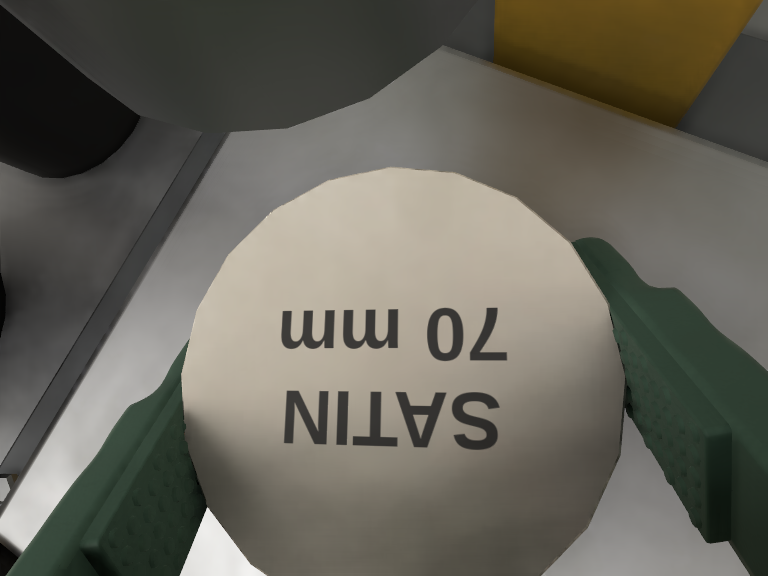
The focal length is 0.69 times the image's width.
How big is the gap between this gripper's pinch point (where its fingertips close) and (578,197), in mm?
85

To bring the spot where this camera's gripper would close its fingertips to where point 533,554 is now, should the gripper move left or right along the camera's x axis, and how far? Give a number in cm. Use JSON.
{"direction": "right", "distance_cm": 2.3}

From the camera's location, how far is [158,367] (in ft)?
0.662

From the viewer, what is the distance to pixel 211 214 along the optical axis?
8.34 inches

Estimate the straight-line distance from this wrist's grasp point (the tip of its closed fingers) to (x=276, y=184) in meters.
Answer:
0.092

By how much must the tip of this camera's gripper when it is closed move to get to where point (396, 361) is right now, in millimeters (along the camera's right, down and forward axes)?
(-1, 7, -39)

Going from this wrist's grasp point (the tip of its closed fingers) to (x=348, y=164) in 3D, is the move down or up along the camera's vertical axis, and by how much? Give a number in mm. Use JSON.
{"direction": "up", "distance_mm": 55}

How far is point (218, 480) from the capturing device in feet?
0.356

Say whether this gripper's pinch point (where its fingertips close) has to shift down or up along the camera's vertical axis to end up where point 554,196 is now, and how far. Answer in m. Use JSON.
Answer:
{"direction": "up", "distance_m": 0.040}

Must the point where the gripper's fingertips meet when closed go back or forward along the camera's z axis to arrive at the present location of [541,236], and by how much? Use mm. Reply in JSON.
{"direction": "back", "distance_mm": 39}

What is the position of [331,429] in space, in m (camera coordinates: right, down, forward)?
(-0.010, 0.028, 0.107)

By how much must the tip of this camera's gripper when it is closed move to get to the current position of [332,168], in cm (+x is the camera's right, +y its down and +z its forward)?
(-2.4, -5.3, 6.1)

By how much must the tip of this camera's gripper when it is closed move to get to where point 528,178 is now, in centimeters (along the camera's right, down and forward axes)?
(4.8, -4.6, 4.6)

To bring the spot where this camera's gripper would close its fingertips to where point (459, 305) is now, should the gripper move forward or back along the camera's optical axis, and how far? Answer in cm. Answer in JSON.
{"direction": "back", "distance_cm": 3.9}

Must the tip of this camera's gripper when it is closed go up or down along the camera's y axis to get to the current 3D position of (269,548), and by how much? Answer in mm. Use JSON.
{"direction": "down", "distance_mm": 43}

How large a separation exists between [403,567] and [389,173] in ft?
0.256

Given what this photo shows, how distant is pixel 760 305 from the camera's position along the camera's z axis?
0.169m

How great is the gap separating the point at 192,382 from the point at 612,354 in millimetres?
85

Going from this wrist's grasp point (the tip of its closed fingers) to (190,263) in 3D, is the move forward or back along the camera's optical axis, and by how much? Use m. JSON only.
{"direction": "forward", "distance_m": 0.063}

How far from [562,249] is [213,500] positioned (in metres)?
0.086
